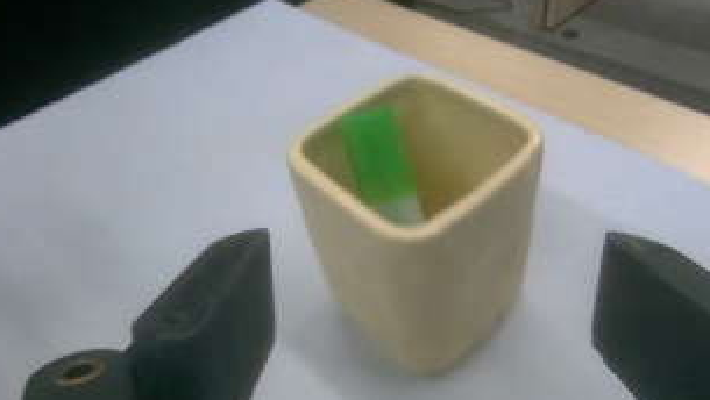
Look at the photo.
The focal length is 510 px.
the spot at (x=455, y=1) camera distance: 203.5 centimetres.
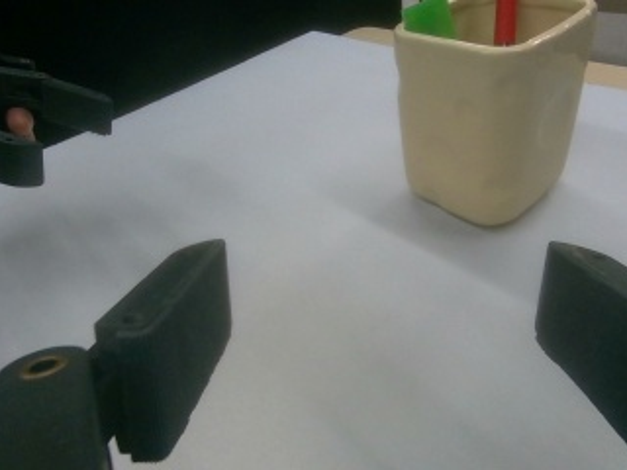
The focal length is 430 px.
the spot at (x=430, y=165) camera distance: 25.8 centimetres.
